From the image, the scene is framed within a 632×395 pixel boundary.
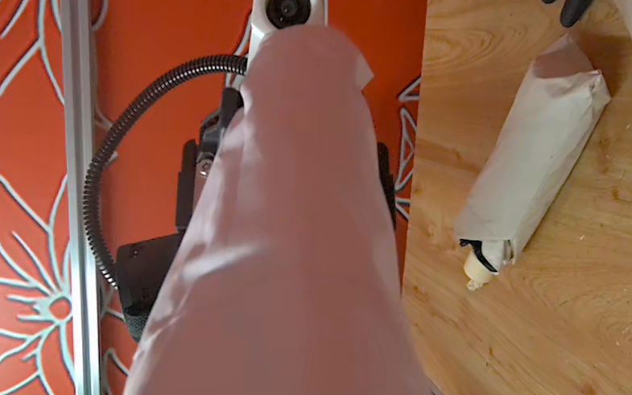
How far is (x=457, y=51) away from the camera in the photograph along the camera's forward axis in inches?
21.85

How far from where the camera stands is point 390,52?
2.397ft

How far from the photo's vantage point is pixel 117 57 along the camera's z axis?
64.6cm

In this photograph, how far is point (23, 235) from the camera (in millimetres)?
666

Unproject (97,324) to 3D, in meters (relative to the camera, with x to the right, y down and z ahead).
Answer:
(-0.290, 0.157, 0.704)

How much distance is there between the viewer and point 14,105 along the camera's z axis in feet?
2.087

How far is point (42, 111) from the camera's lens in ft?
2.122

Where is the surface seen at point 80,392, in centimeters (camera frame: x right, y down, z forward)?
(-32.1, 24.6, 71.8)

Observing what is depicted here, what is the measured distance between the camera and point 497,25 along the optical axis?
49.5cm

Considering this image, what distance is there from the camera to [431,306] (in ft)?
1.968

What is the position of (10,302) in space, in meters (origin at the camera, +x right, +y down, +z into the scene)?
(-0.389, 0.126, 0.676)

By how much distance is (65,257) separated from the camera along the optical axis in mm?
685
